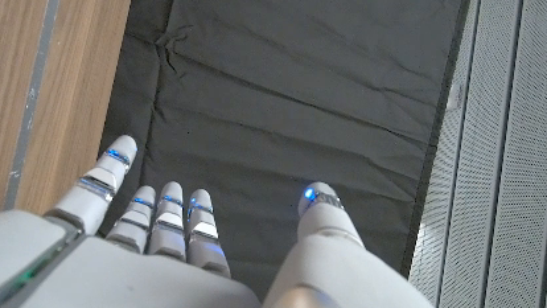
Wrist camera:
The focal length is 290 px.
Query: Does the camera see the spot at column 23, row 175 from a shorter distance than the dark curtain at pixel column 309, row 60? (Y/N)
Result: Y
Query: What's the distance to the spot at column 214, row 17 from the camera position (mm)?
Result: 662 millimetres
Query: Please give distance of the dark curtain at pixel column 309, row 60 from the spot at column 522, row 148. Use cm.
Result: 116.0 centimetres
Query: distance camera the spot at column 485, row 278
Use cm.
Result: 140.9 centimetres
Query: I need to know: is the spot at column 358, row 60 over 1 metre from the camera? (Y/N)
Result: N
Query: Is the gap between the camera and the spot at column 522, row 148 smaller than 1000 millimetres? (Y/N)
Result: N
